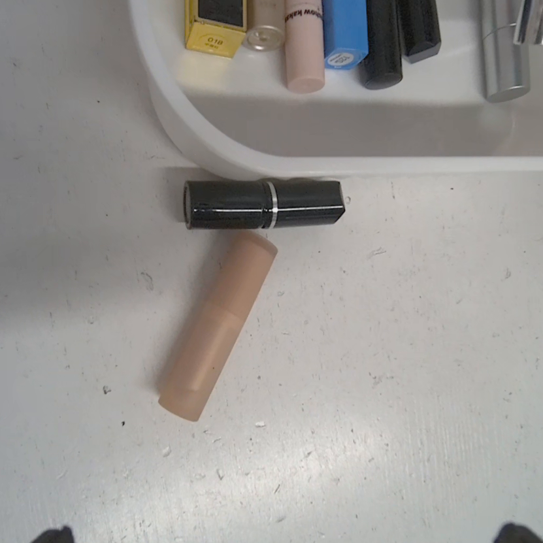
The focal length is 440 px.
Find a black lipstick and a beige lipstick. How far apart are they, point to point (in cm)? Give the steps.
Black lipstick: pixel (263, 203), depth ≈ 20.3 cm
Beige lipstick: pixel (217, 324), depth ≈ 20.8 cm
Offset in the image plane ≈ 5.7 cm
Depth offset = 20.8 − 20.3 = 0.5 cm
Straight-line distance = √(offset in the image plane² + depth offset²) = √(5.7² + 0.5²) = 5.7 cm
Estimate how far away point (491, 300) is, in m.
0.28
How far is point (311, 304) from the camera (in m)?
0.24
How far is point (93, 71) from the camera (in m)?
0.20
